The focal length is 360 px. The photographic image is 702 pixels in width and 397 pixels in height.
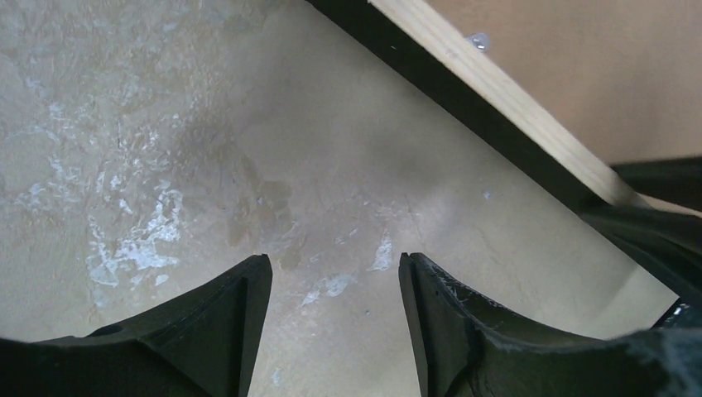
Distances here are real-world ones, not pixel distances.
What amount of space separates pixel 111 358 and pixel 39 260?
19.1 centimetres

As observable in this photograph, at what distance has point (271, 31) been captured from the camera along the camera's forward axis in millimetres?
199

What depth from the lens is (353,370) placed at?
0.823 ft

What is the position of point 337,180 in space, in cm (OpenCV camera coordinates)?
(-1.2, -1.3, 22.4)

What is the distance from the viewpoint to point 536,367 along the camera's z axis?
0.05m

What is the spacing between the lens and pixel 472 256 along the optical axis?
261mm

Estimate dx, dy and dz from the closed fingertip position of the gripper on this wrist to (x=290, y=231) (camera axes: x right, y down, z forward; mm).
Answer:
(-33, -7, 73)

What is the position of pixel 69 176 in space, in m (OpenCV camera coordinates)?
(-0.151, -0.013, 0.184)

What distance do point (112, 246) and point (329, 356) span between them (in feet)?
0.49

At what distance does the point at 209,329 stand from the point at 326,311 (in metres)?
0.16

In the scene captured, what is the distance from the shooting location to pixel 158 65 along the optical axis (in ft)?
0.61

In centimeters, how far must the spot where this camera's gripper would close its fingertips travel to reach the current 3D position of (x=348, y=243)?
8.5

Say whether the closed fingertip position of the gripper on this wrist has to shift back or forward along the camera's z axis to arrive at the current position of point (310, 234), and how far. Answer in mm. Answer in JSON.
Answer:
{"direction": "forward", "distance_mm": 77}

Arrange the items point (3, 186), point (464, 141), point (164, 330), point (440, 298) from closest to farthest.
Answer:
point (164, 330), point (440, 298), point (3, 186), point (464, 141)

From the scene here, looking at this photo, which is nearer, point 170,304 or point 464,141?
point 170,304

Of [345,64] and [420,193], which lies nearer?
[345,64]

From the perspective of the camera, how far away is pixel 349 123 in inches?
8.66

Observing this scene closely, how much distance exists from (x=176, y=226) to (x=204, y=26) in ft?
0.36

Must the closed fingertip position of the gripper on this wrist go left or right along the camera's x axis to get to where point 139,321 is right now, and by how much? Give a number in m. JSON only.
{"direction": "left", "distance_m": 0.041}

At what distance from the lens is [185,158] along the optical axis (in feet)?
0.65

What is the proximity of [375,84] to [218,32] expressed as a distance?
3.66 inches

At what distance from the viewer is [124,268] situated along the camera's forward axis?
19.9cm

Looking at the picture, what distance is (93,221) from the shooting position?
19.1 centimetres

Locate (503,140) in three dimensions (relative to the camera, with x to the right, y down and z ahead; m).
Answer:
(0.062, -0.026, 0.150)

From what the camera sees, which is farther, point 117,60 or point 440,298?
point 117,60

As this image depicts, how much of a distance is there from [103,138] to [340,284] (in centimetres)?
16.0

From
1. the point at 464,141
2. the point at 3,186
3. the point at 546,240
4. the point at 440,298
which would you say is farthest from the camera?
the point at 546,240
